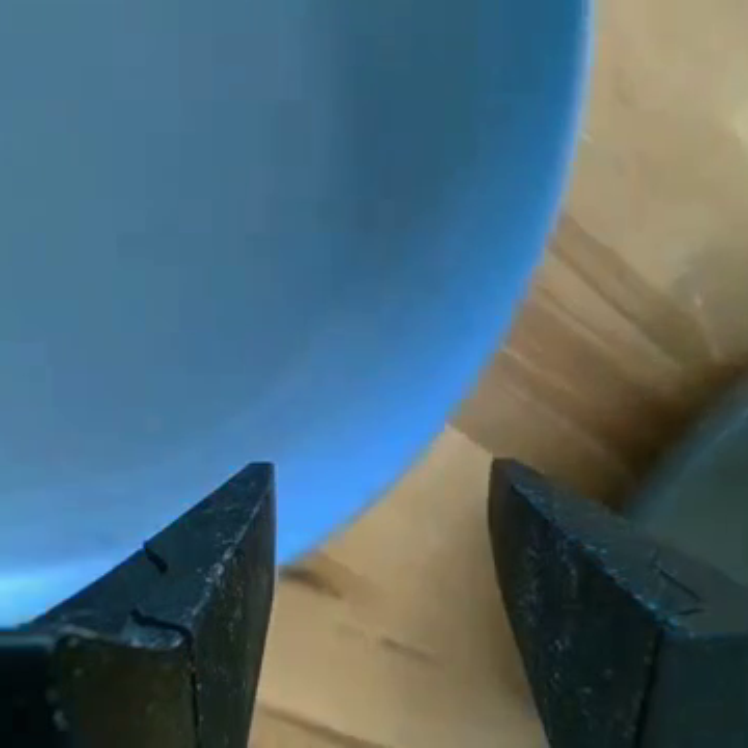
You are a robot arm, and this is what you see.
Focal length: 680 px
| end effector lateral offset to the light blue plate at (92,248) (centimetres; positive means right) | -5.6 |
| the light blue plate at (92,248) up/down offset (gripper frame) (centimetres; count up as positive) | 3.3 |
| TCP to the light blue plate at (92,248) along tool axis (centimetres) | 3.7 |
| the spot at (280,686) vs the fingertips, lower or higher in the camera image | lower |
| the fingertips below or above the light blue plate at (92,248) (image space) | below |
